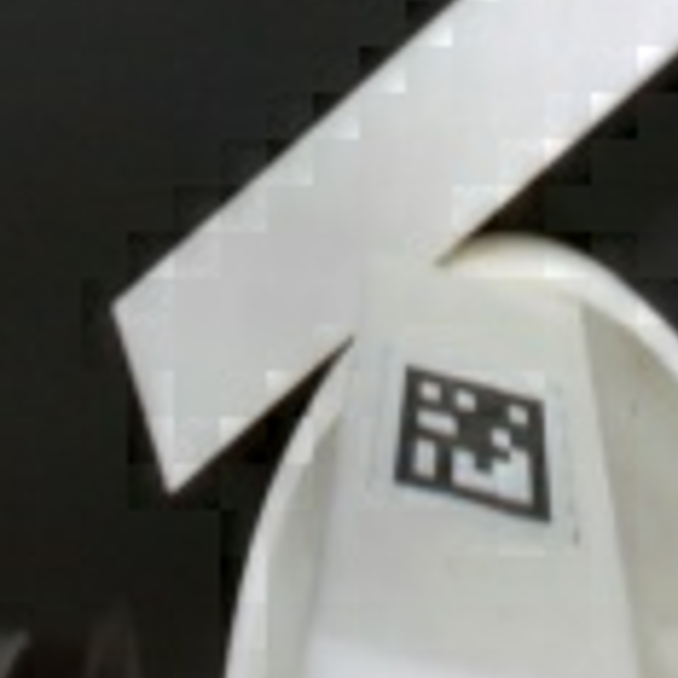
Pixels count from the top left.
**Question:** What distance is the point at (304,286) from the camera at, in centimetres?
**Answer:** roughly 15.7 cm

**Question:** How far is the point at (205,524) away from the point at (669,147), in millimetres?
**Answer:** roughly 104 mm

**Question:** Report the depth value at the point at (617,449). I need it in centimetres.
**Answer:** roughly 17.3 cm

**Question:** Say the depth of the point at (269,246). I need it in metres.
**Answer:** roughly 0.157 m

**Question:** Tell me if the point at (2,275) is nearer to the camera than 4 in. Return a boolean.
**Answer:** false

